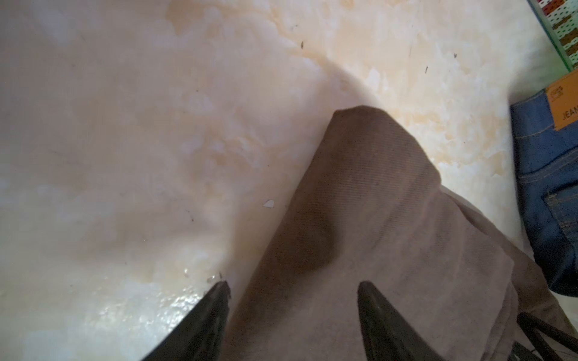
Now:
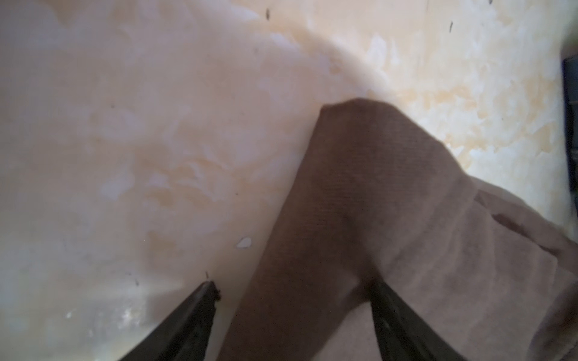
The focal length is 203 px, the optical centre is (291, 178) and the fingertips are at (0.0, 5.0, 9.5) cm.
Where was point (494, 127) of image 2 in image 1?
[458, 148]
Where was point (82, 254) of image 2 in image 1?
[161, 189]
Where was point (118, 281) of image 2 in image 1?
[180, 216]
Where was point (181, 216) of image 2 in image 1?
[229, 175]
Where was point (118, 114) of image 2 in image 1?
[199, 96]
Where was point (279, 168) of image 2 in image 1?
[299, 152]
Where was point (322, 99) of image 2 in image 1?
[333, 107]
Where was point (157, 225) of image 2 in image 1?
[212, 178]
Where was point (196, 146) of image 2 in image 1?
[245, 126]
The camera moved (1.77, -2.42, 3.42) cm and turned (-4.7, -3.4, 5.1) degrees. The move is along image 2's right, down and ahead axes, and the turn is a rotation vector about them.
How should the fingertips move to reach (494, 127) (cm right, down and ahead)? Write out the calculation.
Same point in image 1: (458, 148)
Lens distortion: small
Without the rotation = (458, 148) rotated by (4.7, 3.4, -5.1) degrees = (478, 112)
Disparity in x = 478 − 494 = -16 px
Pixels from centre = 478 − 291 = 187 px
Depth = (focal length × move right − pixels from centre × move ahead) / disparity = (203 × 1.77 − 187 × 3.42) / (-16) = (359.31 − 639.54) / (-16) = -280.23 / (-16) = 17.5 cm
Right of the camera ≈ 17.5 cm
Down from the camera ≈ -4.2 cm
Offset = (right, down, depth) − fingertips = (17.5, -4.2, 17.5) − (0.0, 5.0, 9.5) = (17.5, -9.2, 8.0) cm
Is that point where the fingertips would close? no
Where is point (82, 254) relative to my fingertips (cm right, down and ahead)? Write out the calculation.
Same point in image 1: (161, 189)
Lens distortion: small
Without the rotation = (161, 189) rotated by (4.7, 3.4, -5.1) degrees = (178, 183)
Disparity in x = 178 − 82 = 96 px
Pixels from centre = 178 − 291 = -113 px
Depth = (focal length × move right − pixels from centre × move ahead) / disparity = (203 × 1.77 − (-113) × 3.42) / 96 = (359.31 − (-386.46)) / 96 = 745.77 / 96 = 7.8 cm
Right of the camera ≈ -8.0 cm
Down from the camera ≈ 2.7 cm
Offset = (right, down, depth) − fingertips = (-8.0, 2.7, 7.8) − (0.0, 5.0, 9.5) = (-8.0, -2.3, -1.7) cm
Is that point where the fingertips would close? no
